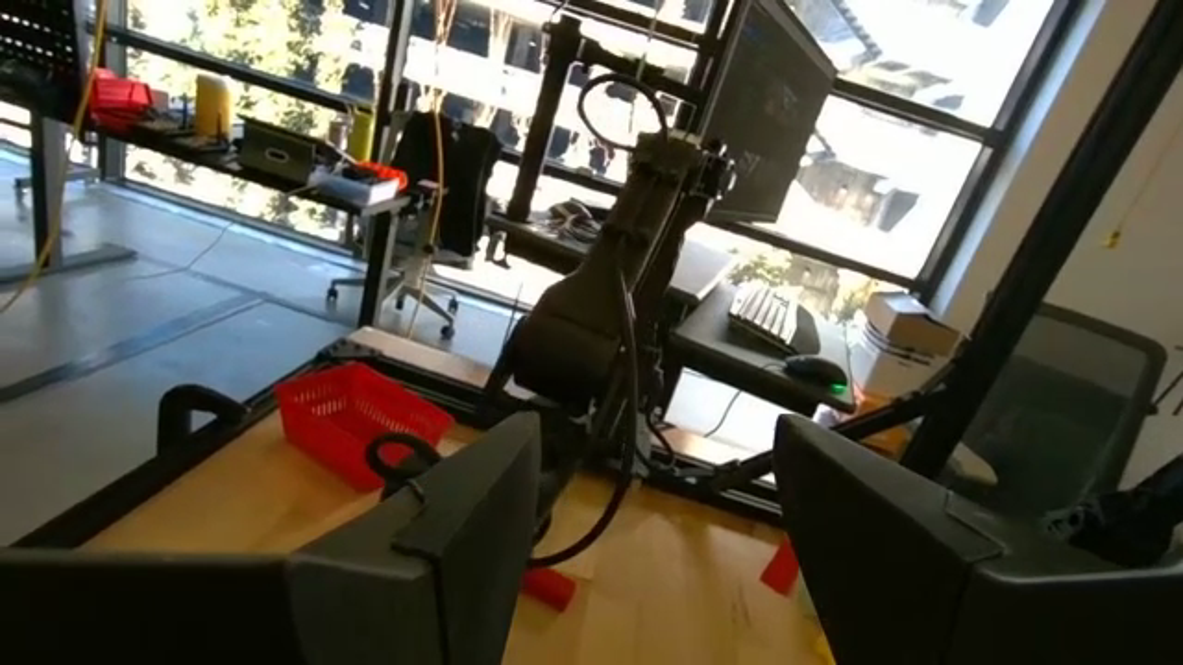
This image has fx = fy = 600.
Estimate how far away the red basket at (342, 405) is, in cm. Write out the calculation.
Real span ≈ 12.1 cm
Edges: (323, 463), (384, 377)
Span in the image = √((384 − 323)² + (463 − 377)²) = 105 px
Depth = focal length × real span / span in the image = 600 × 12.1 / 105 = 69.1 cm
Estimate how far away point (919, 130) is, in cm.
323.0
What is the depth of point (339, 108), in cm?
339.9
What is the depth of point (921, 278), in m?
3.454
